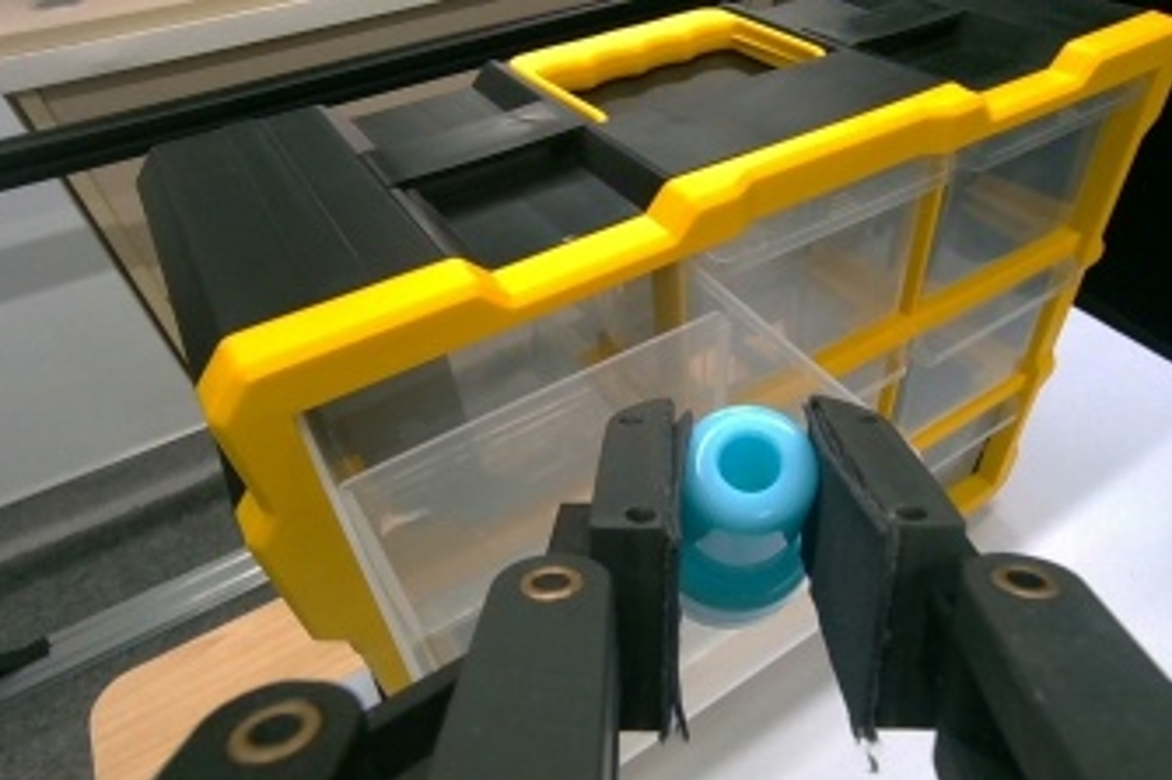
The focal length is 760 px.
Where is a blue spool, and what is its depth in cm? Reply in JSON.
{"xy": [743, 508], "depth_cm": 9.4}
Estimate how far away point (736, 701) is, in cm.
43.5
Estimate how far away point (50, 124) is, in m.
1.03
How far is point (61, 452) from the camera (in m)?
1.29
